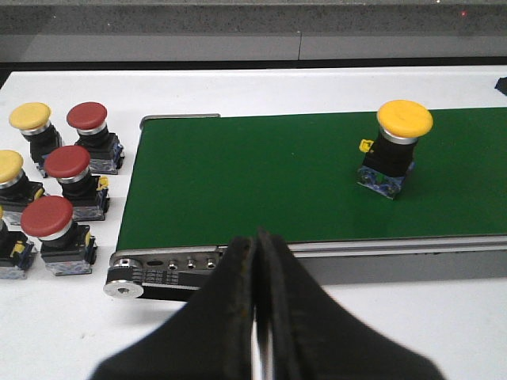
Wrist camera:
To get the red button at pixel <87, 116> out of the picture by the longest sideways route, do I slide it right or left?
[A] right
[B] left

[A]

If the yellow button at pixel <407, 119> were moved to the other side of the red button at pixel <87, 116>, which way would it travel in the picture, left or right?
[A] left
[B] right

[A]

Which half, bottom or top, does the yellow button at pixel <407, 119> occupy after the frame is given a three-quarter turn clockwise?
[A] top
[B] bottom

[A]

